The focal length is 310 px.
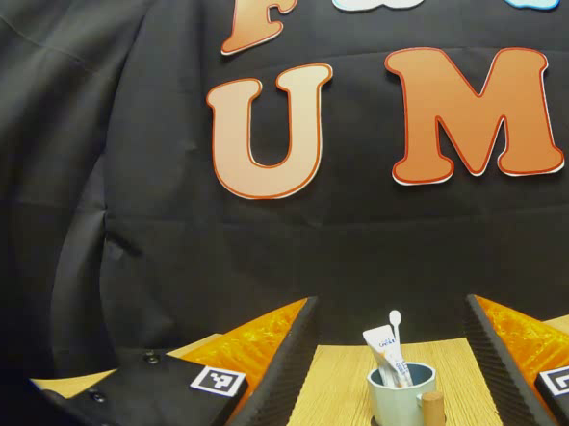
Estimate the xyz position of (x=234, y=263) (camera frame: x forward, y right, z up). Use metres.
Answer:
(0.738, -0.128, -0.139)

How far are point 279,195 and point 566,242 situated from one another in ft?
2.222

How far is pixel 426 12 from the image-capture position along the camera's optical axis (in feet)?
1.707

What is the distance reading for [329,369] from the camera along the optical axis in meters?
0.572

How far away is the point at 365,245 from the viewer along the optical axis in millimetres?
624

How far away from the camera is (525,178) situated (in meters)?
0.484

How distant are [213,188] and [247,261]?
209mm

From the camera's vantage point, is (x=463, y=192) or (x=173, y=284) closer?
(x=463, y=192)

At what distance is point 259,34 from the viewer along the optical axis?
2.356ft

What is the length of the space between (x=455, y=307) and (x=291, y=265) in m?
0.388

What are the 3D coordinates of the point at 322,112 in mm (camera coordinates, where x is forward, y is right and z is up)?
(626, 74, 247)

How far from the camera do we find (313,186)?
0.643 m

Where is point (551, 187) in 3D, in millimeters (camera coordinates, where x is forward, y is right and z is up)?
(465, 560, 39)

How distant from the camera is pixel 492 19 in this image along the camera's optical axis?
45.1 cm

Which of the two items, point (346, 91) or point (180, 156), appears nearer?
point (346, 91)

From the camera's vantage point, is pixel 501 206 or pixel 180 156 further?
pixel 180 156

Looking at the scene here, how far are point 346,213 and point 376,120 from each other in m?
0.232

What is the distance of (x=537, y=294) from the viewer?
0.515 meters

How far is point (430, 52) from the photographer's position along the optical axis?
518mm

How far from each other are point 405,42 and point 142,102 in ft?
2.414

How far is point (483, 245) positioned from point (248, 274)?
542 millimetres
